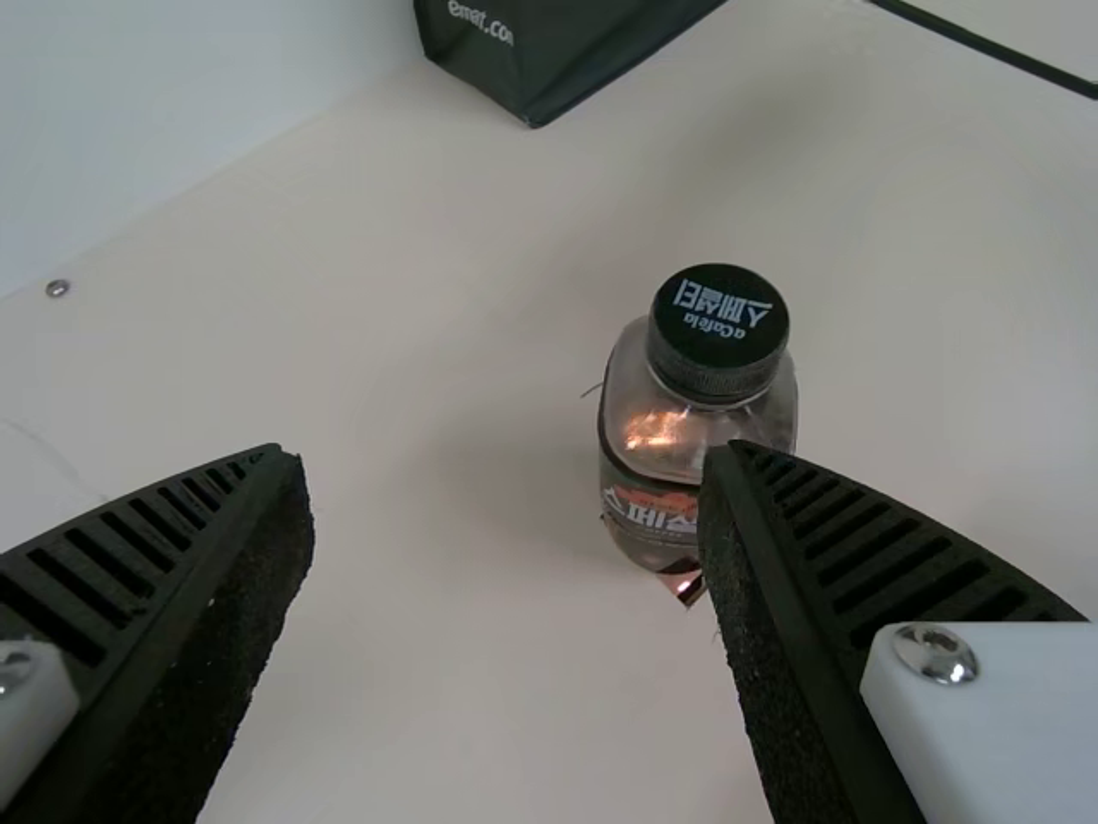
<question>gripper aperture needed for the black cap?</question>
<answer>38 millimeters</answer>
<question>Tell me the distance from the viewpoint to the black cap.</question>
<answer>188 millimeters</answer>
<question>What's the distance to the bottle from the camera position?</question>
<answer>184 millimeters</answer>
